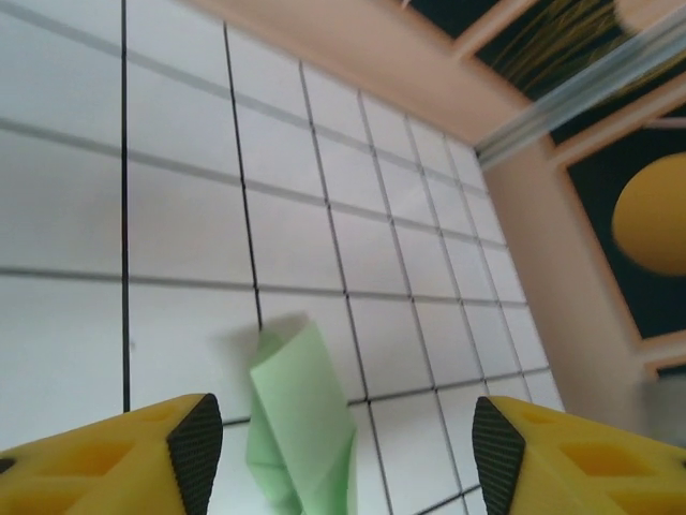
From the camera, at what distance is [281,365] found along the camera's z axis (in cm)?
32.8

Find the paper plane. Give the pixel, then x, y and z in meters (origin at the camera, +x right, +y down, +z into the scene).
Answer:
(302, 424), at (-0.029, 0.126, 0.323)

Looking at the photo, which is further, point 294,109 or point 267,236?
point 294,109

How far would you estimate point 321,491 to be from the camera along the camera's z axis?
0.311 m

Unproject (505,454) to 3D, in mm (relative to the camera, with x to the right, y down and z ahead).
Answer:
(30, 35, 76)

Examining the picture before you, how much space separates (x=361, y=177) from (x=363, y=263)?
0.386 feet

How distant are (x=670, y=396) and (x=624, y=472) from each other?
2.279 feet

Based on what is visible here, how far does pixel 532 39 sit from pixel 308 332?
1.783 feet

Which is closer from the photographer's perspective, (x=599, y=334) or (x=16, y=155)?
(x=16, y=155)

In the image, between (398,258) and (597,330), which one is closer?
(398,258)

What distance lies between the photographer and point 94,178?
291 millimetres

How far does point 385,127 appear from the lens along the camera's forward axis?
23.32 inches

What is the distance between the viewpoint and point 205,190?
13.73 inches

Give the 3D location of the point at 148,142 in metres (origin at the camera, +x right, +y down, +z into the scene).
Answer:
(-0.151, -0.093, 0.332)

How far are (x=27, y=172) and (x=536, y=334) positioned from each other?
660 mm

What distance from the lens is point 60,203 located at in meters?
0.270

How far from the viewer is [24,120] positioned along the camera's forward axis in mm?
275

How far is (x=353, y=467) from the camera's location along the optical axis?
1.105 feet
